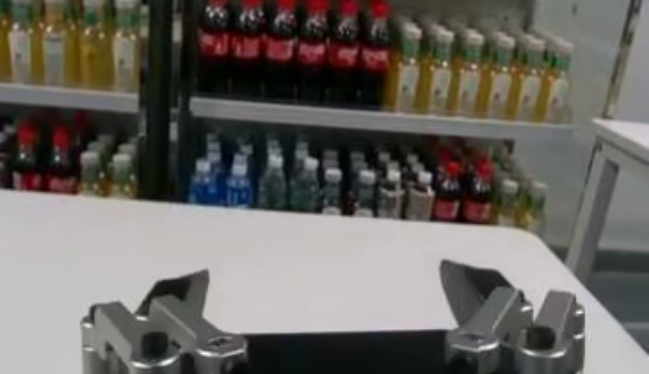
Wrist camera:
Tell me the distance from the viewpoint to the spot at pixel column 557, row 219. Answer: 1.5 m
What distance separates the spot at pixel column 116, row 22 from the camera? Answer: 1.2 m
Which has the larger distance to the camera, the spot at pixel column 537, row 171 or the spot at pixel column 11, row 56? Answer: the spot at pixel column 537, row 171
In this picture, how far from the camera is the spot at pixel column 111, row 79? Answer: 1.3 m
Give the depth of the spot at pixel column 56, row 157 relative to the camera. Answer: 1.3 m
Compute the depth of the spot at pixel column 303, row 31 in camera coordinates. Answer: 1.3 m
